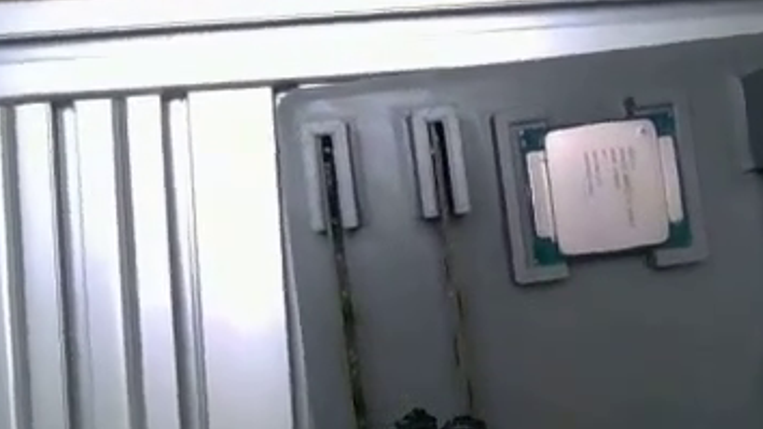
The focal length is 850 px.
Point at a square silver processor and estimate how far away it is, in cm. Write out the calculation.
Position in the image: (606, 175)
Edge pixels: (599, 123), (614, 251)
Span in the image = √((614 - 599)² + (251 - 123)²) = 129 px
True span ≈ 4.2 cm
Depth = focal length × true span / span in the image = 850 × 4.2 / 129 = 27.7 cm
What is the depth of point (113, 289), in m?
0.30
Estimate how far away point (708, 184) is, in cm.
29.1
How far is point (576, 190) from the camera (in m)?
0.28
